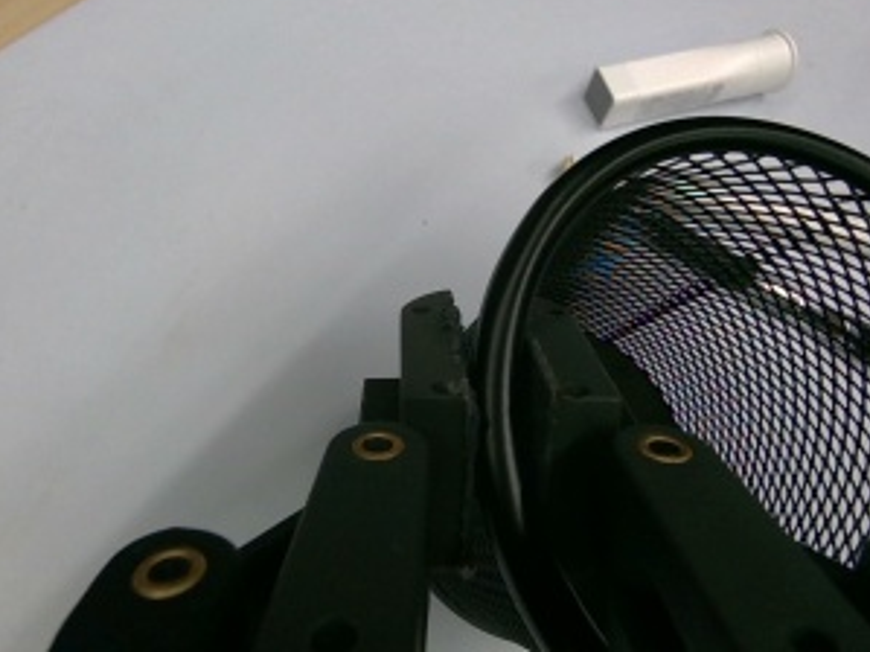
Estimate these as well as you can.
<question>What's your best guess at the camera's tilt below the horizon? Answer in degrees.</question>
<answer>68</answer>
